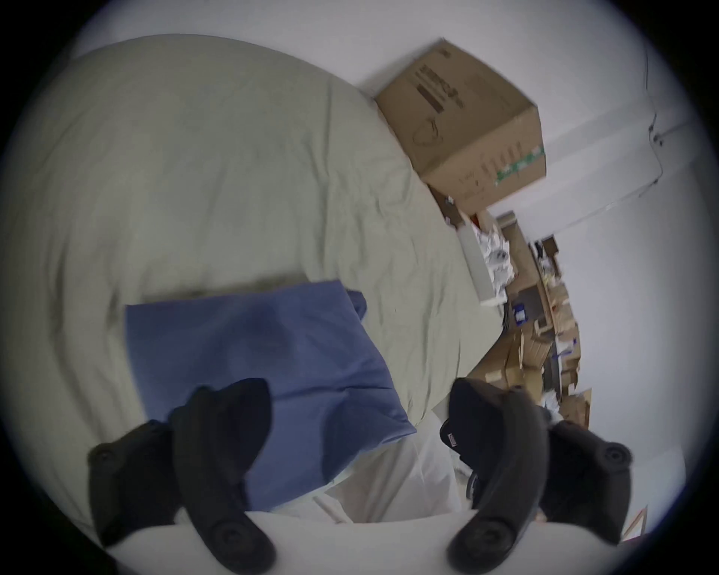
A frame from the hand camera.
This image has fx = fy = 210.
Operator: Does the spot at [353, 275] lie farther from the camera than the spot at [269, 243]?
Robot: Yep
Operator: Tell me the distance from the viewpoint to the spot at [373, 139]. Use cm.
Robot: About 52.2 cm.
Operator: For my depth test, please say which of the spot at [390, 222] and the spot at [225, 169] is the farther object.
Robot: The spot at [390, 222], it's more distant.
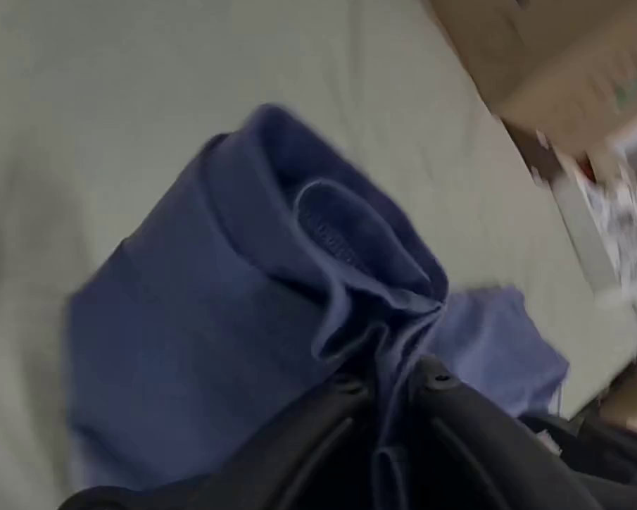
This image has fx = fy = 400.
Operator: Does the spot at [607, 235] lie farther from the camera than the spot at [477, 247]?
Robot: Yep
Operator: Tell me the distance from the viewpoint to the spot at [249, 497]. Use cm.
Robot: About 6.1 cm.
Operator: For my depth test, please say which of the spot at [448, 58] and the spot at [585, 351] is the farther object.
Robot: The spot at [448, 58], it's more distant.
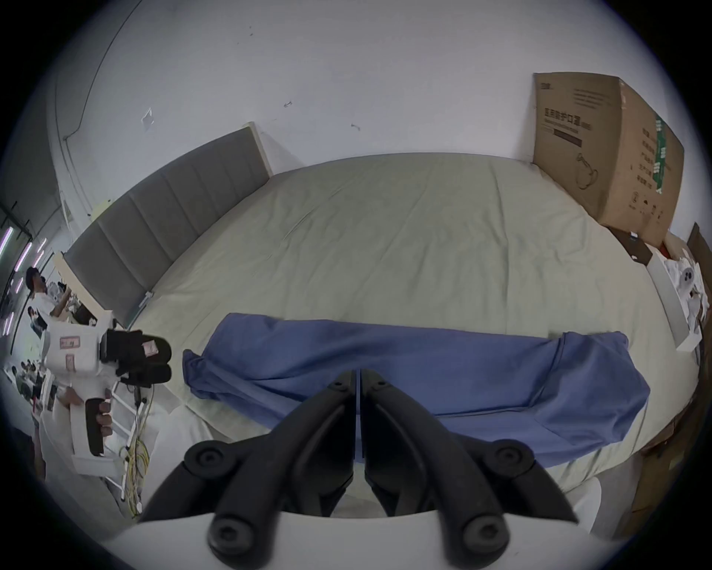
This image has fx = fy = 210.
Operator: Does the spot at [520, 334] lie farther from the camera than the spot at [236, 231]?
Robot: Nope
Operator: Tell me the distance from the viewpoint to the spot at [484, 292]. Use cm.
Robot: About 27.9 cm.
Operator: For my depth test, please say which of the spot at [465, 332] and the spot at [191, 282] is the farther object.
Robot: The spot at [191, 282], it's more distant.
